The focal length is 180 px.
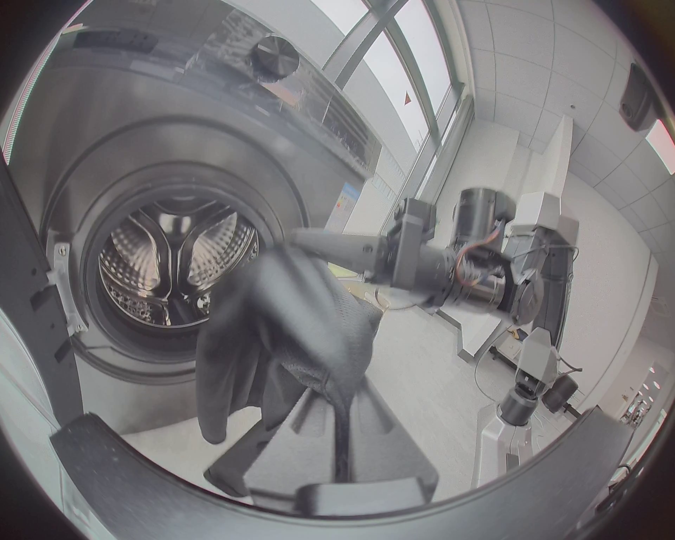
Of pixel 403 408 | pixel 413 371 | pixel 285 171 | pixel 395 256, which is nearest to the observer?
pixel 395 256

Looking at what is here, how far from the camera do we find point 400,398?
31.10 inches

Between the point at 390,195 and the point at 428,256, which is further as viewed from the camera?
the point at 390,195

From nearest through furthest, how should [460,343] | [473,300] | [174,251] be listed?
[473,300] < [174,251] < [460,343]

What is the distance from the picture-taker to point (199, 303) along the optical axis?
488 mm

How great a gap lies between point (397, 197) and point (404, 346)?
1.493 metres

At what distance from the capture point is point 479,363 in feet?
4.926

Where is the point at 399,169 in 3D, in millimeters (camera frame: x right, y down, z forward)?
(602, -988, 1597)

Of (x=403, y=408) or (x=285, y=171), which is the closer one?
(x=285, y=171)

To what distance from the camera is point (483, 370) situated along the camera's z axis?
4.602 feet

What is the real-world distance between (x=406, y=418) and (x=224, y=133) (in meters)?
1.090

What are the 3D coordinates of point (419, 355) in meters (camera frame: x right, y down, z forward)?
(0.623, 0.654, 1.239)

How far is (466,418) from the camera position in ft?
2.468

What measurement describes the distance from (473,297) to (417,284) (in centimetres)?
6.4

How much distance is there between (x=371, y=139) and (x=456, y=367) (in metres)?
1.749

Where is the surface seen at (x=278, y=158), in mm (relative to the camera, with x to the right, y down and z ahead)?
(-82, -155, 223)

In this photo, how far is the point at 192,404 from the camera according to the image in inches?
12.33

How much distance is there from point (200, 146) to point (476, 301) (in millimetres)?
332

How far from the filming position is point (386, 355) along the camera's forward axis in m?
1.087

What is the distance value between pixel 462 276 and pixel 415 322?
190.8cm

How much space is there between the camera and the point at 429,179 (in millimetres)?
1814

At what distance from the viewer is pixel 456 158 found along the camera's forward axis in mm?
1810
